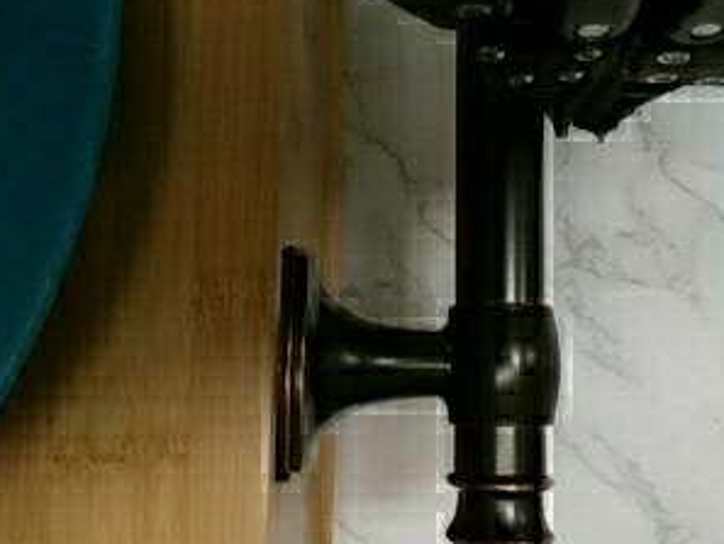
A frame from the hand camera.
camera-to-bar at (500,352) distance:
140 millimetres
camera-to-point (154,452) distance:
135 millimetres
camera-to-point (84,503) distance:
135 millimetres
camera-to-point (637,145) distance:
255 millimetres
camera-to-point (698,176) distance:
252 millimetres
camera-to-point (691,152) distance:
254 millimetres
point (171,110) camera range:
139 millimetres
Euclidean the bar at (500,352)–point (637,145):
147 millimetres
